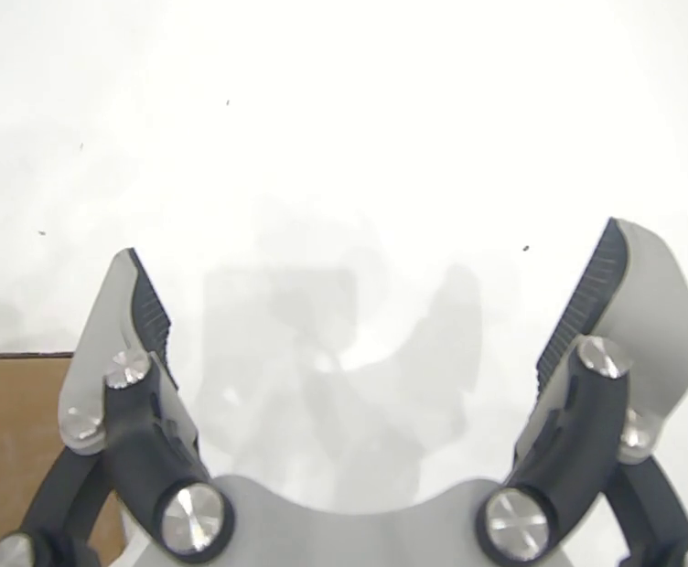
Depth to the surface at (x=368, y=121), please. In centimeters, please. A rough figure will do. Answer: about 23 centimeters
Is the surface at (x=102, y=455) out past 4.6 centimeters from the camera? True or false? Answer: true
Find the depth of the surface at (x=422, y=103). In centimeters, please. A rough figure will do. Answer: about 23 centimeters
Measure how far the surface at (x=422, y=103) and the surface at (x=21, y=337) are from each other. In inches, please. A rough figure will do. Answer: about 9 inches
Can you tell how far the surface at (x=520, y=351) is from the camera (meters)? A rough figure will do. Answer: about 0.21 meters
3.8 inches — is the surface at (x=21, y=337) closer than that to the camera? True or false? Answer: false
